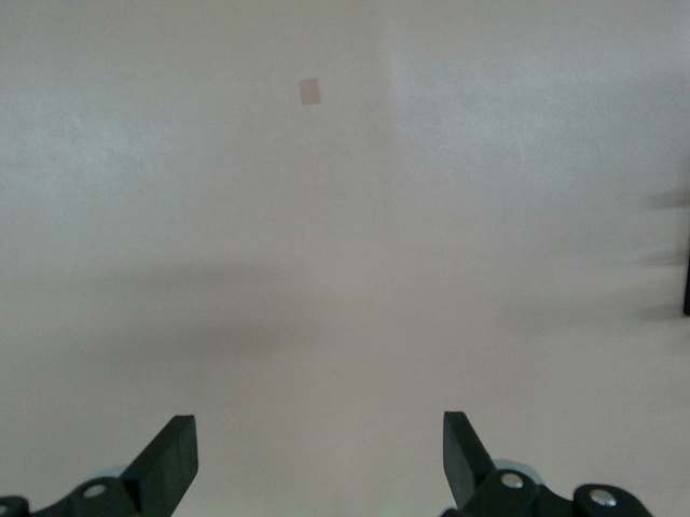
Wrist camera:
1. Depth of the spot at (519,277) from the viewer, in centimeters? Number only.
55.5
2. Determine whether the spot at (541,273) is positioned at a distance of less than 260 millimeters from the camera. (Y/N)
N
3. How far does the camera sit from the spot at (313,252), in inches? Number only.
21.7
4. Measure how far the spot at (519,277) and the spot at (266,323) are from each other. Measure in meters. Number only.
0.344
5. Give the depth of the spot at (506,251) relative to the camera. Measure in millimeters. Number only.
549
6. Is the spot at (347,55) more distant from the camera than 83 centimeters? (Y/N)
N
